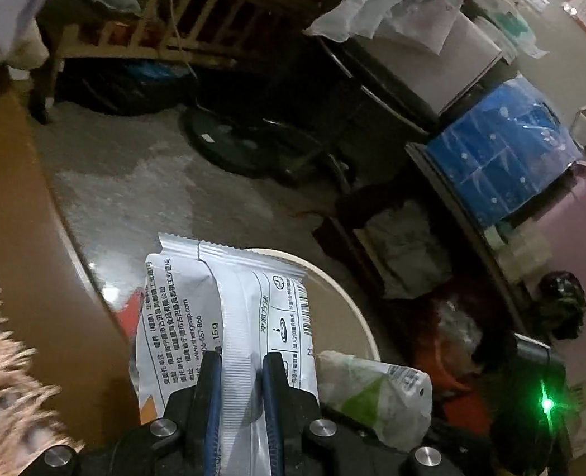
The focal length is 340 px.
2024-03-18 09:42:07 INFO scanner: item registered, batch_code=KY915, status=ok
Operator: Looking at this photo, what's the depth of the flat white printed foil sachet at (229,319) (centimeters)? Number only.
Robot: 11.7
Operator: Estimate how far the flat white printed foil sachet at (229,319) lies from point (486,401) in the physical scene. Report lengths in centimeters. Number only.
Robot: 101.7
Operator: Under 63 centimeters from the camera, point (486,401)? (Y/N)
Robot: N.
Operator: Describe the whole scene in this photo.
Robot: A gripper with dark fingers is at the bottom of the view, in front of a white packet covered in printed text. Behind it are a grey floor, a brown surface on the left, and a cluttered area on the right with plastic bags and a blue item. A small green light glows near the right edge.
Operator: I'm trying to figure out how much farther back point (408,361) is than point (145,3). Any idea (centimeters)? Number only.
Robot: 30.7
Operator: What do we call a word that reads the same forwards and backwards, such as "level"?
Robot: A word that reads the same in both directions is called a palindrome.
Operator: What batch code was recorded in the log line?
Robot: KY915
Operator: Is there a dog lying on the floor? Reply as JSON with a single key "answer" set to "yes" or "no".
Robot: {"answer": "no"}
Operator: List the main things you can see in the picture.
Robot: There is a white printed packet, dark gripper fingers, a brown surface, a grey floor, plastic bags, a blue item and a green light.
